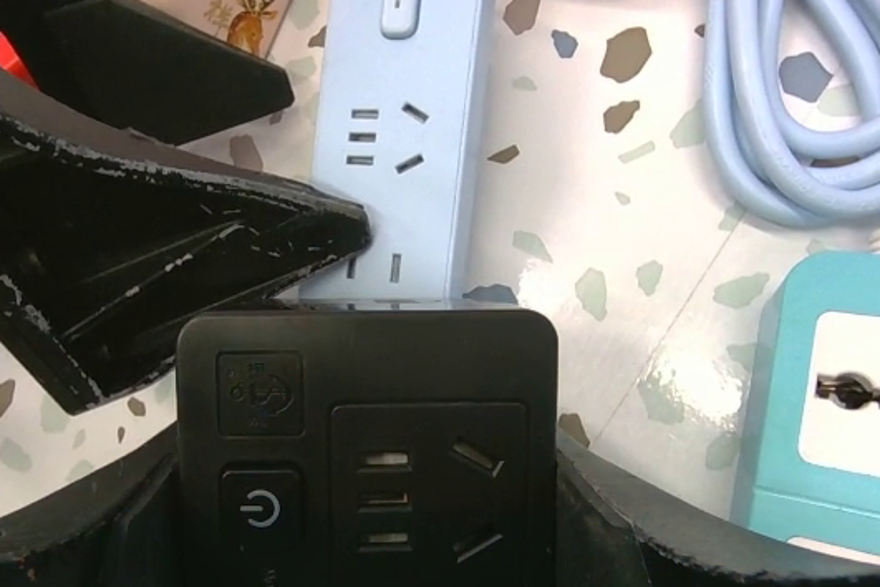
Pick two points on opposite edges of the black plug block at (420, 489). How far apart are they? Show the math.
Actual size ≈ 5.7 cm
Endpoints: (183, 496), (554, 486)
Size in pixels = √((554 − 183)² + (496 − 486)²) = 371 px
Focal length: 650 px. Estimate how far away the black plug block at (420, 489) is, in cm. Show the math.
Distance from the camera = focal length × actual size / size in pixels = 650 × 5.7 / 371 = 10.0 cm
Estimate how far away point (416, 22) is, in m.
0.171
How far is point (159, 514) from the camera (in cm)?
9.7
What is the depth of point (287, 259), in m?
0.165
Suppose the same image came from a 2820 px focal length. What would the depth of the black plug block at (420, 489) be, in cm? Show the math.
Distance from the camera = focal length × actual size / size in pixels = 2820 × 5.7 / 371 = 43.3 cm
